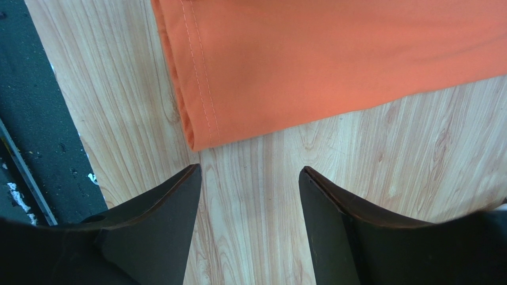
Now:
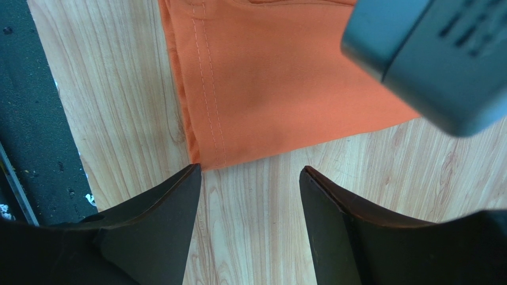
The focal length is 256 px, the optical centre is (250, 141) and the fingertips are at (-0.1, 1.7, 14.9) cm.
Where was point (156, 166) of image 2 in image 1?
[153, 146]
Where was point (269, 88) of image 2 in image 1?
[259, 67]
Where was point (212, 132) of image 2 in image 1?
[204, 111]
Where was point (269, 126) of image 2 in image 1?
[262, 105]
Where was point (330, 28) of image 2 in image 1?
[319, 5]
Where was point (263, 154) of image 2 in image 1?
[257, 133]
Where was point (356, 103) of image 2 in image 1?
[347, 81]
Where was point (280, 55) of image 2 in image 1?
[269, 34]
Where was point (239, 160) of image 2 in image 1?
[233, 139]
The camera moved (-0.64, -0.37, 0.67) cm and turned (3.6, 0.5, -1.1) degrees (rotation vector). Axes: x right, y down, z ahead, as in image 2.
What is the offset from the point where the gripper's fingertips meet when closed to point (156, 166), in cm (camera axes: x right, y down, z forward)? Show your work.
Match in image 1: (153, 146)
Lens distortion: small
Without the rotation = (153, 146) rotated by (-3.6, -0.5, 1.1) degrees = (150, 160)
Disparity in x = 150 - 156 = -6 px, too small to triangulate
Estimated depth ~ 16.4 cm
Right of the camera = (x - centre x) * depth / focal length = (156 - 250) * 16.4 / 256 = -6.0 cm
Down from the camera = (y - centre y) * depth / focal length = (166 - 141) * 16.4 / 256 = 1.6 cm
From the fingertips = (right, down, depth) - fingertips = (-6.0, 1.6, 16.4) - (-0.1, 1.7, 14.9) = (-5.9, -0.1, 1.5) cm
If I closed now, would that point be between the fingertips? no
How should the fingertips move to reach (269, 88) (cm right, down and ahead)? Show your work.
Match in image 1: (259, 67)
Lens distortion: small
Without the rotation = (259, 67) rotated by (-3.6, -0.5, 1.1) degrees = (258, 84)
Disparity in x = 258 - 269 = -11 px
Pixels from centre = 258 - 250 = 8 px
Depth = (focal length * move right - pixels from centre * move ahead) / disparity = (256 * (-0.64) - 8 * 0.67) / (-11) = (-163.84 - 5.36) / (-11) = -169.2 / (-11) = 15.4 cm
Right of the camera = (x - centre x) * depth / focal length = (269 - 250) * 15.4 / 256 = 1.1 cm
Down from the camera = (y - centre y) * depth / focal length = (88 - 141) * 15.4 / 256 = -3.2 cm
From the fingertips = (right, down, depth) - fingertips = (1.1, -3.2, 15.4) - (-0.1, 1.7, 14.9) = (1.2, -4.9, 0.5) cm
If I closed now, would that point be between the fingertips? no
